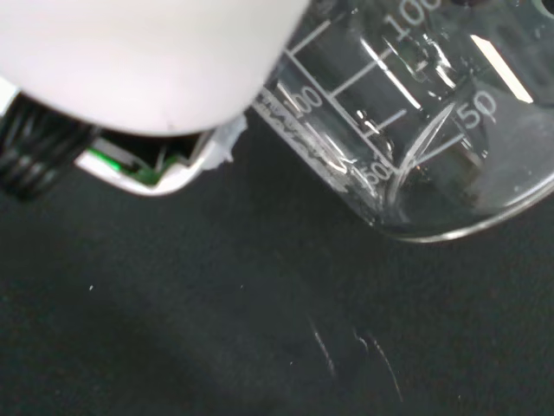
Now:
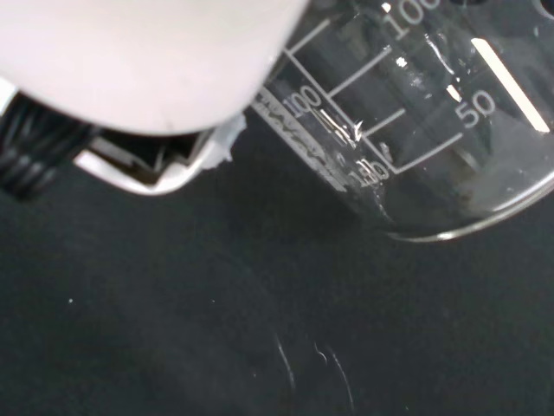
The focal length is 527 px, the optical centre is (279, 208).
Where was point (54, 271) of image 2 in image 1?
[73, 257]
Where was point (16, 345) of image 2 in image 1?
[35, 334]
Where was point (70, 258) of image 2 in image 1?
[89, 244]
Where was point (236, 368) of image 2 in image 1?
[270, 356]
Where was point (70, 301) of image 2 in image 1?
[91, 288]
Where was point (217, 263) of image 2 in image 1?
[244, 246]
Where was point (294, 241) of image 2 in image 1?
[325, 222]
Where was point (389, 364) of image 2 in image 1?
[438, 350]
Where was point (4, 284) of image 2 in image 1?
[22, 272]
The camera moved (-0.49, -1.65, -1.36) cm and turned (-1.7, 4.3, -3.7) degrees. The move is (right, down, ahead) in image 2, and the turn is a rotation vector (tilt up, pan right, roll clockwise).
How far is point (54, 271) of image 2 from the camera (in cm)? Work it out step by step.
Same point in image 1: (73, 257)
Lens distortion: small
With the camera's turn undone = (73, 257) rotated by (1.7, -4.3, 3.7) degrees = (24, 228)
Shift in y = 228 - 271 = -43 px
Pixels from centre = 228 - 208 = 20 px
Depth = (focal length * move down - pixels from centre * move ahead) / shift = (527 * (-1.65) - 20 * (-1.36)) / (-43) = (-869.55 - (-27.2)) / (-43) = -842.35 / (-43) = 19.6 cm
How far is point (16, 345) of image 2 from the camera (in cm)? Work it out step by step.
Same point in image 1: (35, 334)
Lens distortion: small
With the camera's turn undone = (35, 334) rotated by (1.7, -4.3, 3.7) degrees = (-21, 304)
Shift in y = 304 - 345 = -41 px
Pixels from centre = 304 - 208 = 96 px
Depth = (focal length * move down - pixels from centre * move ahead) / shift = (527 * (-1.65) - 96 * (-1.36)) / (-41) = (-869.55 - (-130.56)) / (-41) = -738.99 / (-41) = 18.0 cm
